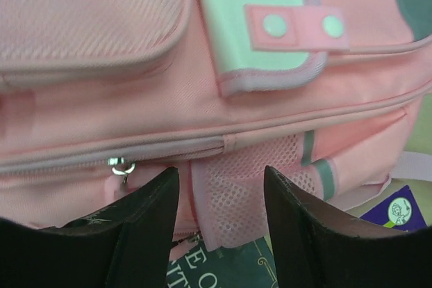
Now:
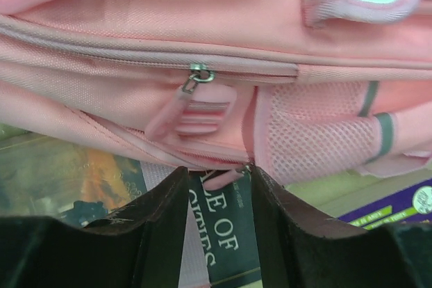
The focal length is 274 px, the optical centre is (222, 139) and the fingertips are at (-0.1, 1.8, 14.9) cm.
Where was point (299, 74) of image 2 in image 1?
[225, 143]
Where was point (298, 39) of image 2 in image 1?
[217, 112]
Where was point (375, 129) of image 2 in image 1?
[314, 179]
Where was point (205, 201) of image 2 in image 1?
[185, 259]
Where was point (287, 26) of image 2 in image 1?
[205, 104]
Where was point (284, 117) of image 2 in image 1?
[223, 181]
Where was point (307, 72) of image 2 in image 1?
[233, 141]
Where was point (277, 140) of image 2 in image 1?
[219, 206]
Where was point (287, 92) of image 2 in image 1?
[222, 158]
